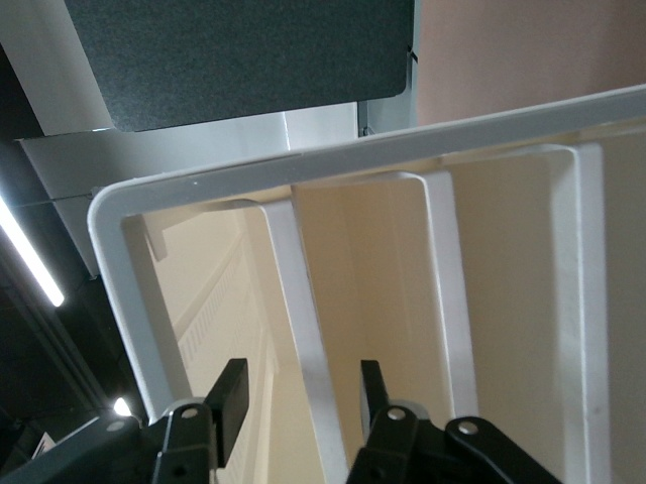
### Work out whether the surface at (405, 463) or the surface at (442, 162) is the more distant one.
The surface at (442, 162)

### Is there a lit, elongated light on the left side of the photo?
Yes, a bright elongated light is visible on the left.

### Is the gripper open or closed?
It is open

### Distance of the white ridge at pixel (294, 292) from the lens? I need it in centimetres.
16.1 cm

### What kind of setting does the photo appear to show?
It appears to be an indoor space with a dark ceiling and artificial lights.

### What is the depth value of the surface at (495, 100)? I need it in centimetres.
39.6 cm

